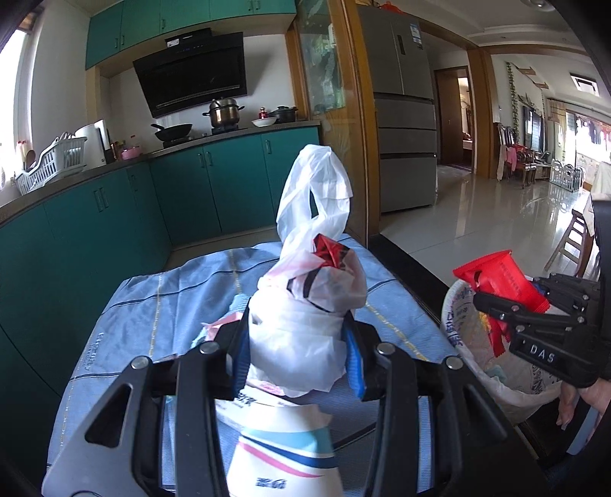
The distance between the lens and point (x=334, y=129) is 54.5 inches.
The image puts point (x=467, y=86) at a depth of 117.6 inches.
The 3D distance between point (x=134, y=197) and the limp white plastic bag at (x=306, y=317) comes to 56.0 inches.
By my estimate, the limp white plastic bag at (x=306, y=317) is 3.6 inches from the camera.
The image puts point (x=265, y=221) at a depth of 69.9 inches.
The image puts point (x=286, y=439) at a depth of 4.6 inches.
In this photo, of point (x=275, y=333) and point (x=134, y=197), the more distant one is point (x=134, y=197).
